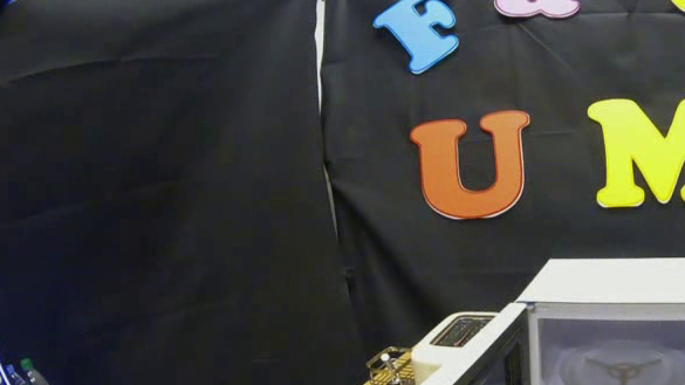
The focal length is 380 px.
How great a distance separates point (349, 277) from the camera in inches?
39.66

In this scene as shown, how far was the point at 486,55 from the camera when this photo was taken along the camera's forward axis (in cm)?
83.9

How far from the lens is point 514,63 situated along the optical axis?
31.38 inches

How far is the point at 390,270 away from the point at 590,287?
0.598 meters

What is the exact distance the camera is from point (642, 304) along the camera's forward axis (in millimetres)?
311

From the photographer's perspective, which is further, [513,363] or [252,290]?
[252,290]

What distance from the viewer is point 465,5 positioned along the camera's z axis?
87.5cm

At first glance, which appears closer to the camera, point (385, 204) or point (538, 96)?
point (538, 96)

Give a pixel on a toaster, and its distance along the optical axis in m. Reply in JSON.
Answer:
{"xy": [453, 335], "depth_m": 0.522}

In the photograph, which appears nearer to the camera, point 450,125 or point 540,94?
point 540,94

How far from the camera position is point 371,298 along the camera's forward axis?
3.244ft

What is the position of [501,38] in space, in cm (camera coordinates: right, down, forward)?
(34.9, -46.3, 81.6)

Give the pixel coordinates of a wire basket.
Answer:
[391,377]

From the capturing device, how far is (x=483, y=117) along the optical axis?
840mm

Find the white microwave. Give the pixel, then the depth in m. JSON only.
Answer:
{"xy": [664, 337], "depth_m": 0.408}

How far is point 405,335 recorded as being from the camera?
3.061ft

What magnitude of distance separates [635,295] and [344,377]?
33.51 inches

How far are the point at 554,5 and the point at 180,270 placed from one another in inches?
45.37

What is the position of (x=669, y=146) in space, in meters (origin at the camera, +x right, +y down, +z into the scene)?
(0.663, -0.159, 0.571)

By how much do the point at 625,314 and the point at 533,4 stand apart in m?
0.866
